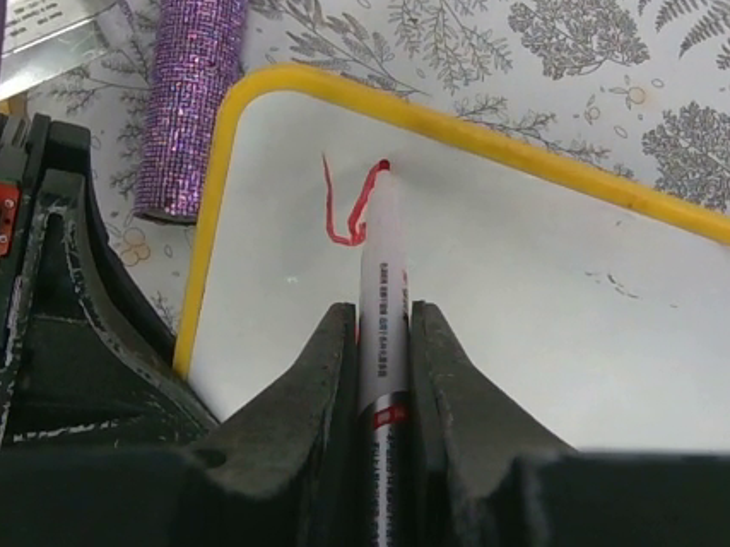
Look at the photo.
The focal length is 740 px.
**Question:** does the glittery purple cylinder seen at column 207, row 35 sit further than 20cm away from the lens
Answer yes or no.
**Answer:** yes

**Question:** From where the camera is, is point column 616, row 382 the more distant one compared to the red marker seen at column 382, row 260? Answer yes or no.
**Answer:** yes

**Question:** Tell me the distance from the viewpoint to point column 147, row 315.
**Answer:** about 25.6cm

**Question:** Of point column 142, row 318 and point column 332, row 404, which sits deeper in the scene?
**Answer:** point column 142, row 318

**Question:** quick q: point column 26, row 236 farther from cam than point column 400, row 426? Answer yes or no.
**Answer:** yes

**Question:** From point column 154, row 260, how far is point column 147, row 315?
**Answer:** about 9.4cm

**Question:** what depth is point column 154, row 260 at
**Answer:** about 34.5cm

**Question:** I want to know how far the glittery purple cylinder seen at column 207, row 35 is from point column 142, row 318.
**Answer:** about 14.0cm

